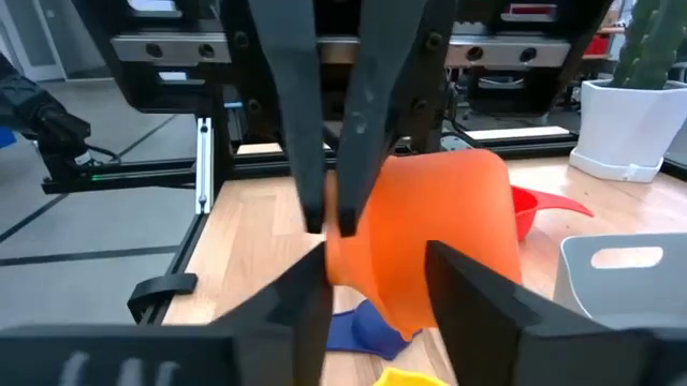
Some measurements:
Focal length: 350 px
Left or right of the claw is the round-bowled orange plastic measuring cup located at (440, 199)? Right
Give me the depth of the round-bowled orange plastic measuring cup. 0.109 meters
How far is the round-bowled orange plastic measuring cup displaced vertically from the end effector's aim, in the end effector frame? Up 0.016 meters
